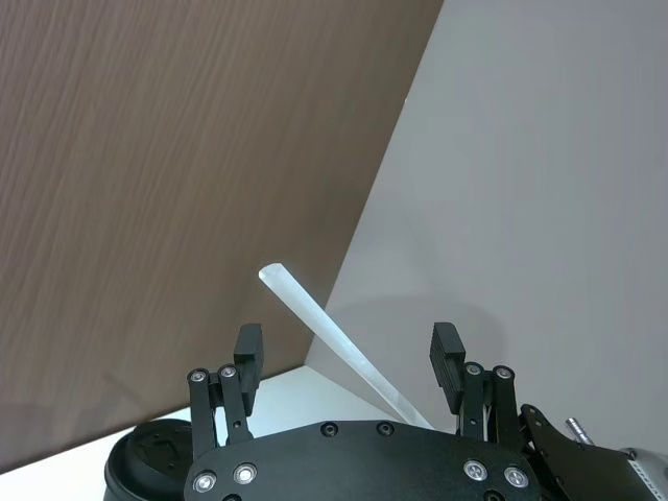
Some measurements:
The segment joining point <314, 353> and the straw at pixel <334, 338> has a length of 70 centimeters.
The distance separating point <626, 82> and point <389, 263> is roughly 47 centimeters.
The direct distance between point <169, 86> and point <95, 77> works out to 7 centimeters.
